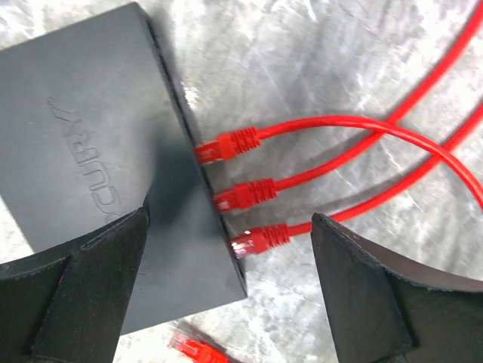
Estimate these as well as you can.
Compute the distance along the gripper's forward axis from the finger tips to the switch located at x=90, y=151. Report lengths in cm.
2.0 cm
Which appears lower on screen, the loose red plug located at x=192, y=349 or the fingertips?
The loose red plug located at x=192, y=349
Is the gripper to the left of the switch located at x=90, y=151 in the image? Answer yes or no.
No
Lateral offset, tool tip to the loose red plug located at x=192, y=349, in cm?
Left 2.6 cm
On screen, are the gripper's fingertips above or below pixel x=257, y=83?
Below
